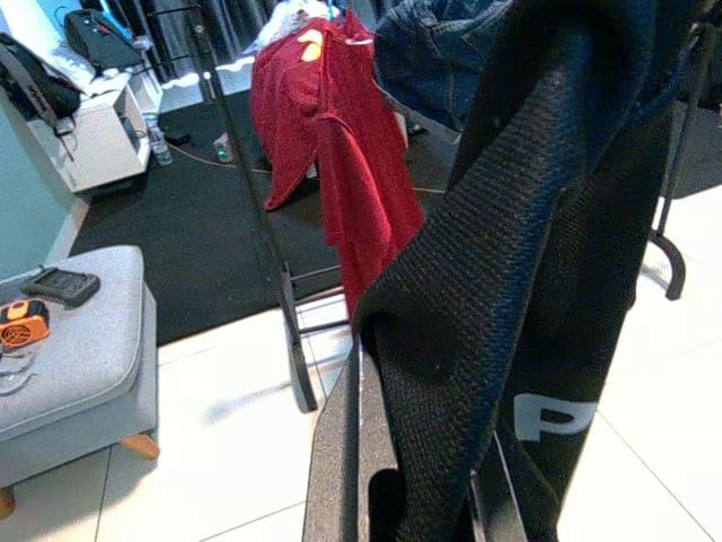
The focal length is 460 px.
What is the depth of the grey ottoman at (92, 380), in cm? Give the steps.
Real span ≈ 25.9 cm
Endpoints: (28, 382), (156, 380)
Span in the image = √((156 − 28)² + (382 − 380)²) = 128 px
Depth = focal length × real span / span in the image = 460 × 25.9 / 128 = 93.1 cm
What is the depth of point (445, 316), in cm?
7.0
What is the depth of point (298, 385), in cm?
117.3
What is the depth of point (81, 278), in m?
1.053
